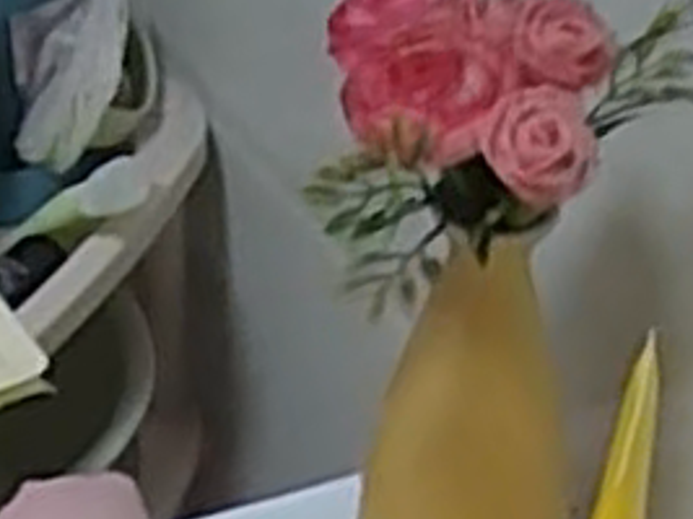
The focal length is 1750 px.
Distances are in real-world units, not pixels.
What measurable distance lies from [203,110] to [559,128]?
0.482 meters

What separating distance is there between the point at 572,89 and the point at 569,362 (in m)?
0.213

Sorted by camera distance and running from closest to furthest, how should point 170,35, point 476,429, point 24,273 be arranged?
point 476,429 → point 24,273 → point 170,35

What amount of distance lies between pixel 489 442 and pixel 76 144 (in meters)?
0.318

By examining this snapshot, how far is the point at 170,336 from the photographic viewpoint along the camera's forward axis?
3.238 ft

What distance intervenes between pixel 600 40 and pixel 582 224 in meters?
0.173

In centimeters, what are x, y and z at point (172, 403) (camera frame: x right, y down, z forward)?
(-9.8, 8.1, 98.7)

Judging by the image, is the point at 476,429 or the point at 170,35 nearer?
the point at 476,429

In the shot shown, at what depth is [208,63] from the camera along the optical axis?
95.4 cm

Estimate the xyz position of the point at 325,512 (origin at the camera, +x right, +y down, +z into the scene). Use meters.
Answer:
(-0.008, 0.092, 0.641)

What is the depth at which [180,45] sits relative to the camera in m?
0.970

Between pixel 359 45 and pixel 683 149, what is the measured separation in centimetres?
14.1

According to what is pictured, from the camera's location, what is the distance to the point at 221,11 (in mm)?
941

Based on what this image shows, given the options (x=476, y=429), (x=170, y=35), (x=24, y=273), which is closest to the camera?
(x=476, y=429)

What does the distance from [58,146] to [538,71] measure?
41.8 cm

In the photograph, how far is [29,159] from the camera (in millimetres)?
850

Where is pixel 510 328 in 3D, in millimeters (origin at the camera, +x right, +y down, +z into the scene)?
(50, 21, 544)

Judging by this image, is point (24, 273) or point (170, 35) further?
point (170, 35)

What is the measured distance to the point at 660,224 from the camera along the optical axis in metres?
0.596

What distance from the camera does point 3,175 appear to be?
855mm

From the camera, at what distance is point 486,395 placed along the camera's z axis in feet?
1.858

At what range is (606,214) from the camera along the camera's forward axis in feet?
2.023
